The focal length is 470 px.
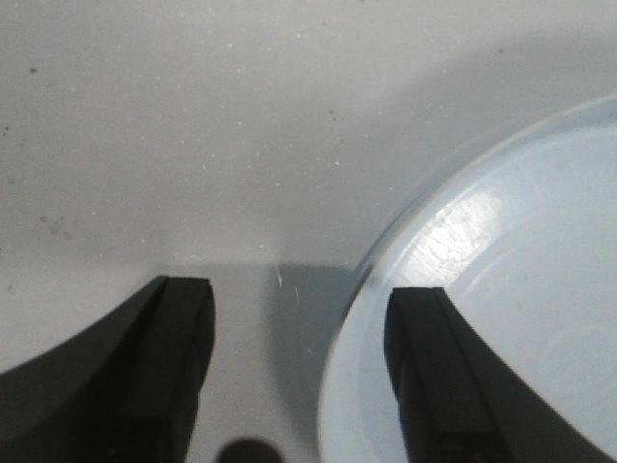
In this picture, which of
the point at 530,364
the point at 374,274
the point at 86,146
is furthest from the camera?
the point at 530,364

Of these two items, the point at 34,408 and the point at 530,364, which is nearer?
the point at 34,408

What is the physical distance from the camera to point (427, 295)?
4.36 inches

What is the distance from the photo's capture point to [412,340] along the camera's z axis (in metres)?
0.10

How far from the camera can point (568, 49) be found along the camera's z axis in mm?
133

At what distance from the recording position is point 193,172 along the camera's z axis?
13.3 cm

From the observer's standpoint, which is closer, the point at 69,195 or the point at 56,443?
the point at 56,443

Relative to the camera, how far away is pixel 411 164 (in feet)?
0.46

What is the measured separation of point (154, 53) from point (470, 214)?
10.1 centimetres

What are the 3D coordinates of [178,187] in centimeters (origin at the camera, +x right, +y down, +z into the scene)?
(-3.7, -1.2, 13.4)

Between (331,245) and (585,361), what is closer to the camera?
(331,245)

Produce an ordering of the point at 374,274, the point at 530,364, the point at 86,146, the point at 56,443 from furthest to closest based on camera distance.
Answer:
the point at 530,364 > the point at 374,274 > the point at 86,146 > the point at 56,443

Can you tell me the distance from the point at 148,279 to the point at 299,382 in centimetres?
6.0

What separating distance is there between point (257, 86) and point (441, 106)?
5.2cm

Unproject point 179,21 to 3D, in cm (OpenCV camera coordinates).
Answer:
(-3.3, -5.3, 12.0)

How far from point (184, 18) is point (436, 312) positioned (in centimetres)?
9.4

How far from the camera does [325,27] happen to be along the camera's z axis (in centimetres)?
12.4

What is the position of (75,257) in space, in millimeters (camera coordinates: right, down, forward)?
(-67, 7, 138)

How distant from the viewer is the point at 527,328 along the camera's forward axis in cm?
16.3

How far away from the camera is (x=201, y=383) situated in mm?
101

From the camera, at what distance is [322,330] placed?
15.5cm

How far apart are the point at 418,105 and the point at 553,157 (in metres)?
0.05

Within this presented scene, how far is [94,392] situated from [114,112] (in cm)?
7.8
